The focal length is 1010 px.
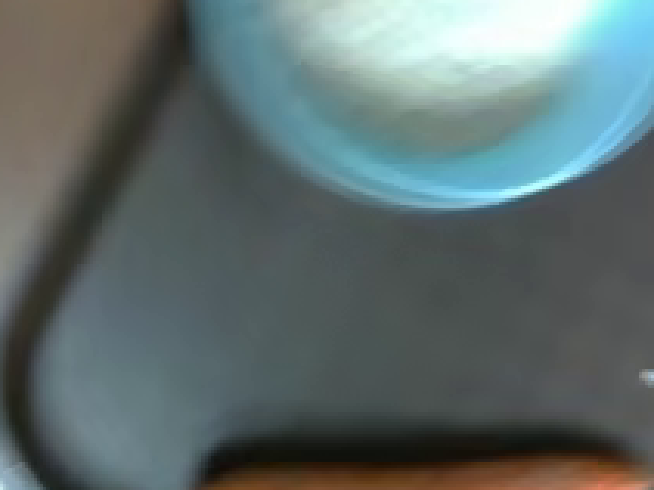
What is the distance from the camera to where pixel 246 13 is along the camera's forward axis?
0.844 feet

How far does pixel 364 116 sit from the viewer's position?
269 millimetres

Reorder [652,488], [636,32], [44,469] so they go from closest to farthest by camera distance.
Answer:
[636,32] < [44,469] < [652,488]

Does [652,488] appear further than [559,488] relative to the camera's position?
Yes

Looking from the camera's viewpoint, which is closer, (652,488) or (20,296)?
(20,296)

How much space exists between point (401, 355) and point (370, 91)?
7.6 cm

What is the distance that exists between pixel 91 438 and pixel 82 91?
0.096 meters

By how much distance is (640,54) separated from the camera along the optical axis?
0.255 m

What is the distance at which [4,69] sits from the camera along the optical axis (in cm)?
27.1

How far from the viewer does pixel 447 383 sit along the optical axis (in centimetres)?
29.1

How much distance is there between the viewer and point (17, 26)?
27.1 centimetres

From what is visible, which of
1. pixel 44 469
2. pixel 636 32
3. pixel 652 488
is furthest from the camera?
pixel 652 488

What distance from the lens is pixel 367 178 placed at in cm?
28.4

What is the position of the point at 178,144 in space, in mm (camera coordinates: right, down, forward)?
(-41, -28, 277)

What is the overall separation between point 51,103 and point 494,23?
0.123 meters

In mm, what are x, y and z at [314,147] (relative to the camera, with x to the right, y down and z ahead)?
(-4, -27, 280)

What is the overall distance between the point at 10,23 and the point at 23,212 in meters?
0.051

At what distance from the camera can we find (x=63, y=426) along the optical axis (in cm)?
27.8

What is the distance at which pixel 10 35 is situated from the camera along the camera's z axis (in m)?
0.271

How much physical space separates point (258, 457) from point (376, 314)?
2.05 inches

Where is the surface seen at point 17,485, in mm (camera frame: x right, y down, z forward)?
(-86, 66, 278)

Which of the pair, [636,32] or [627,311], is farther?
[627,311]

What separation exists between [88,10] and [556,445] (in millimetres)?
182
